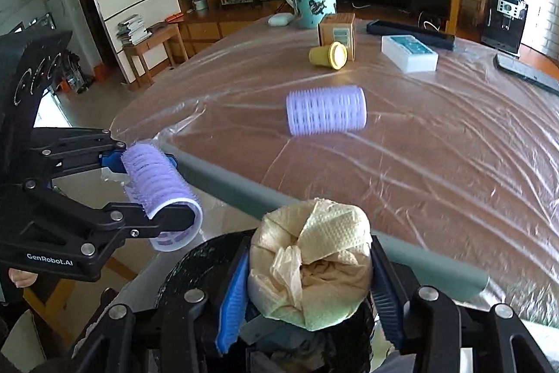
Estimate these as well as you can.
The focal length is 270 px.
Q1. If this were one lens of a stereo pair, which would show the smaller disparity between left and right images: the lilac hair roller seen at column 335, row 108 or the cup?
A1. the cup

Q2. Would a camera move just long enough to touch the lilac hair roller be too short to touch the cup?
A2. yes

